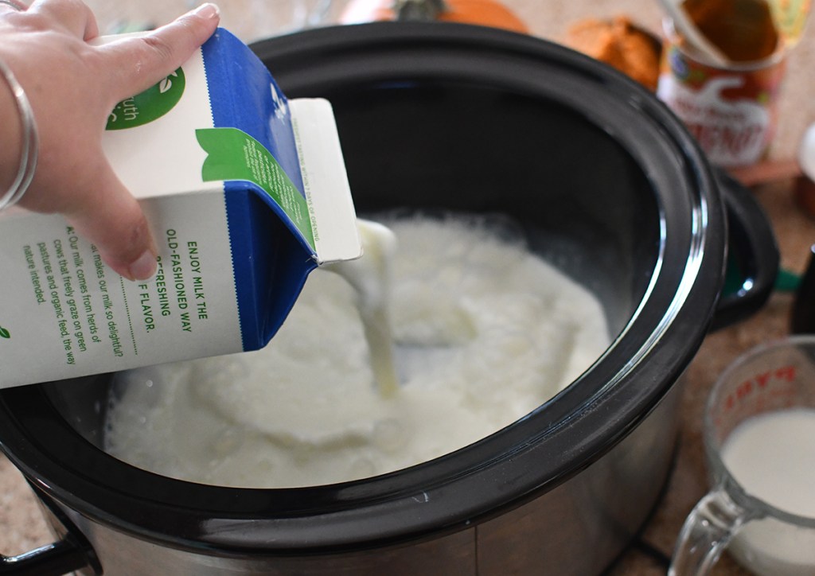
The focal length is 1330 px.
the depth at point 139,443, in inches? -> Looks like 35.3 in.
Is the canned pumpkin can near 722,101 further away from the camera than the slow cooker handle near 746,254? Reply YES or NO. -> YES
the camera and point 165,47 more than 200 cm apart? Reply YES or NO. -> NO
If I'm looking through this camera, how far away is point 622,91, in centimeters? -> Roughly 91.1 cm from the viewpoint.
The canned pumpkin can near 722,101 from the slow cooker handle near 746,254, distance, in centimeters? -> Around 21.3 cm, point to point.
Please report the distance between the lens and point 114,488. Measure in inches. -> It's 28.2 in away.
